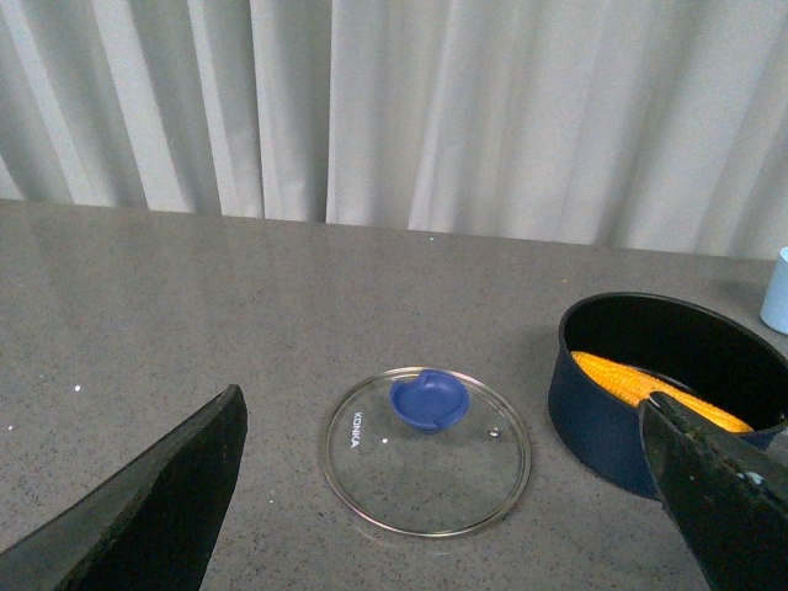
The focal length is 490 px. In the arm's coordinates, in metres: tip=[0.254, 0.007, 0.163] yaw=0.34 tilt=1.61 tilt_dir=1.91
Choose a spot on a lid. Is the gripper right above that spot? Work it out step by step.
Lid: at (425, 452)
Where the gripper would land: below the image
Gap right in the image ≈ 0.025 m
Gap up in the image ≈ 0.212 m
Image right, in the arm's axes = (cos(yaw), sin(yaw)) = (cos(0.34), sin(0.34)) = (0.943, 0.333)
Image up, in the arm's axes = (-sin(yaw), cos(yaw)) = (-0.333, 0.943)
Move = gap right · image right + gap up · image up = 0.025 · (0.943, 0.333) + 0.212 · (-0.333, 0.943) = (-0.047, 0.208) m
Target = tip + move = (0.254, 0.007) + (-0.047, 0.208) = (0.207, 0.215) m
Distance to move = √((-0.047)² + 0.208²) = 0.213 m
Lined up (within 0.02 m)? 0.213 ≥ 0.02, so no
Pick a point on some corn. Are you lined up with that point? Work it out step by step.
Corn: at (622, 381)
Where the gripper would land: below the image
Gap right in the image ≈ 0.176 m
Gap up in the image ≈ 0.227 m
Image right, in the arm's axes = (cos(yaw), sin(yaw)) = (cos(0.34), sin(0.34)) = (0.943, 0.333)
Image up, in the arm's axes = (-sin(yaw), cos(yaw)) = (-0.333, 0.943)
Move = gap right · image right + gap up · image up = 0.176 · (0.943, 0.333) + 0.227 · (-0.333, 0.943) = (0.090, 0.273) m
Target = tip + move = (0.254, 0.007) + (0.090, 0.273) = (0.344, 0.280) m
Distance to move = √(0.090² + 0.273²) = 0.287 m
Lined up (within 0.02 m)? 0.287 ≥ 0.02, so no
